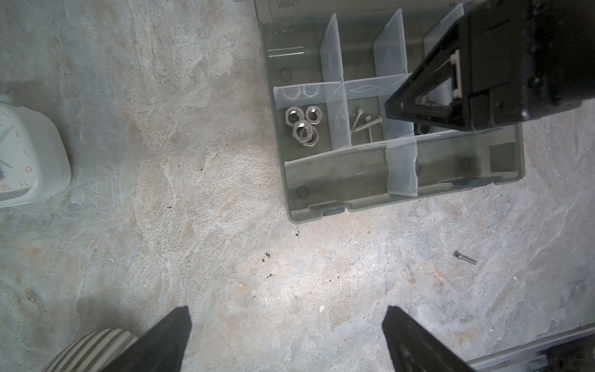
fingertip plane to the lone screw at [465, 257] (cm) = 17
the lone screw at [465, 257] left/right of gripper = right
